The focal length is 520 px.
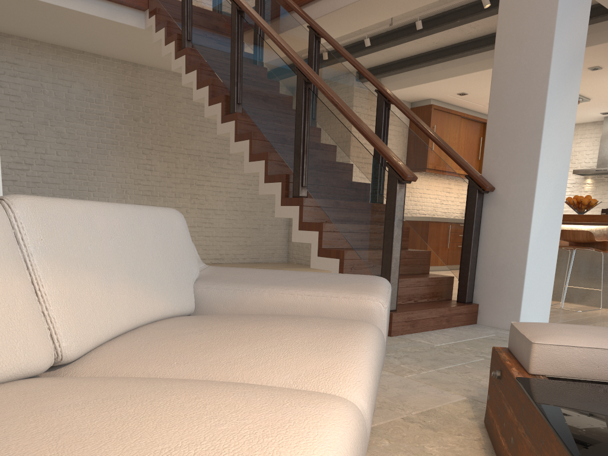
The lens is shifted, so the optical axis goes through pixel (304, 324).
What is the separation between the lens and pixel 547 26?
3464mm

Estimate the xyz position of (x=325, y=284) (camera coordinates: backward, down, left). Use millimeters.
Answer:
(-1918, -150, -78)

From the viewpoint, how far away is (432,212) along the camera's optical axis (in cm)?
425

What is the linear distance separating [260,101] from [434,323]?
2438 mm

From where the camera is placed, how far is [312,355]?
3.82 feet

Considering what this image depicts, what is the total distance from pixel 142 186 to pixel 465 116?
221 inches

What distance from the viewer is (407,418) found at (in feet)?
6.50

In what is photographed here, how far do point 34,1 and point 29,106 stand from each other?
1.58 metres

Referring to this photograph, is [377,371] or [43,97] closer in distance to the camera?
[377,371]

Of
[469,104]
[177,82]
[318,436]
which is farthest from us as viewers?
[469,104]

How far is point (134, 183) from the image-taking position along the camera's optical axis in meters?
7.65

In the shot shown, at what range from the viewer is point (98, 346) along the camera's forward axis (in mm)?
1291

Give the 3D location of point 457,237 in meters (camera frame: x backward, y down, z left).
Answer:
(-4.08, -0.69, -1.21)

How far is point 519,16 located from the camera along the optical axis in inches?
142

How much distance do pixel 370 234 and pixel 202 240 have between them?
541 cm

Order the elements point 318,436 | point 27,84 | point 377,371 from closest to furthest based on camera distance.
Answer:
1. point 318,436
2. point 377,371
3. point 27,84

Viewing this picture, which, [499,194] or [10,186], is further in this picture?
[10,186]

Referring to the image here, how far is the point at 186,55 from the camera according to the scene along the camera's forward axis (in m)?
5.30

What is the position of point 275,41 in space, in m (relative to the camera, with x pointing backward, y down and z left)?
(-4.15, -2.27, 0.23)

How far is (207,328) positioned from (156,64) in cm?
728

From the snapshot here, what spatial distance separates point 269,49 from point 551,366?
12.5 feet

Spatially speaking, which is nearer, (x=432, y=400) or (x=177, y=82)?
(x=432, y=400)

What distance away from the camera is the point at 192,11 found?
206 inches
